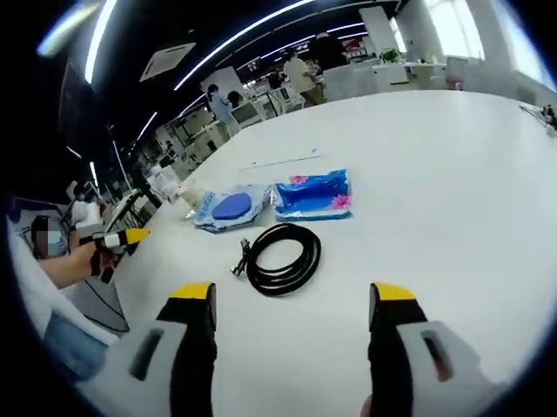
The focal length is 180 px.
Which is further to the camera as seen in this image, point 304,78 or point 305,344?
point 304,78

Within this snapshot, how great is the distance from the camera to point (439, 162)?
24.0 cm

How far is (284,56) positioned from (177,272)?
3153 millimetres

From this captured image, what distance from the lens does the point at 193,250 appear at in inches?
13.56

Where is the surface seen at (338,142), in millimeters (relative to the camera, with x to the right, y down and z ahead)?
(131, -160, 443)

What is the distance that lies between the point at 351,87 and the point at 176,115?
5.184m

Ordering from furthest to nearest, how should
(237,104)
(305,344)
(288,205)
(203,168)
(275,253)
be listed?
(237,104), (203,168), (288,205), (275,253), (305,344)

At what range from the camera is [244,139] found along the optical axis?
906 millimetres

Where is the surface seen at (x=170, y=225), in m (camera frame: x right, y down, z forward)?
(-0.379, 0.070, 0.503)

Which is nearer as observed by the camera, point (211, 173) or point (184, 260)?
point (184, 260)

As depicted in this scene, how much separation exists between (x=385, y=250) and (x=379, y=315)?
0.474 feet

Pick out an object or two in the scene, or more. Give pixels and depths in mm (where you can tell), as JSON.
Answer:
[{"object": "oval packet", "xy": [231, 208], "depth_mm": 382}, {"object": "cable", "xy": [283, 251]}, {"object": "blue packet", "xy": [313, 196], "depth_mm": 302}]

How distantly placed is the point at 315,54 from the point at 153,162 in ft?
16.321

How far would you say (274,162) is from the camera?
0.502 meters

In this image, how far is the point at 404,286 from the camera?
0.147 meters

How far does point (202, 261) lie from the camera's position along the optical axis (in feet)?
1.014

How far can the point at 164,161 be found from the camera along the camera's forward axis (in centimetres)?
427.2

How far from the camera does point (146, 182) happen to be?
2.410 ft
